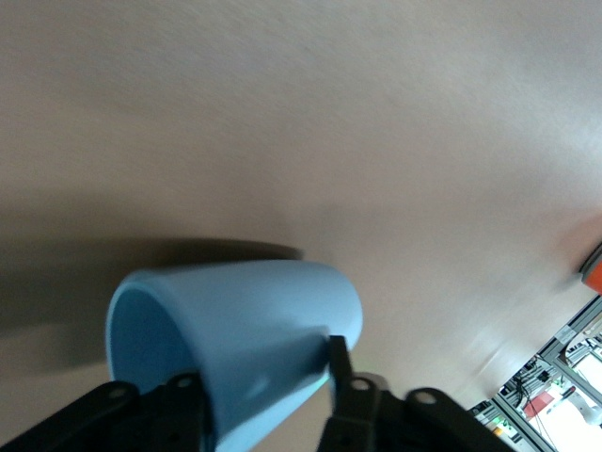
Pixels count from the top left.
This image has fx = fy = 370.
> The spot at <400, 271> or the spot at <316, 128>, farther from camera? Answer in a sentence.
Between the spot at <400, 271> and the spot at <316, 128>, the more distant from the lens is the spot at <400, 271>.
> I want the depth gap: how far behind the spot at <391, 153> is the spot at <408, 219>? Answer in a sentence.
The depth gap between the spot at <391, 153> and the farther spot at <408, 219> is 2.0 inches.
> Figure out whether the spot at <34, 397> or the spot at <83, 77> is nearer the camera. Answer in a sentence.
The spot at <83, 77> and the spot at <34, 397> differ in depth, and the closer of them is the spot at <83, 77>.
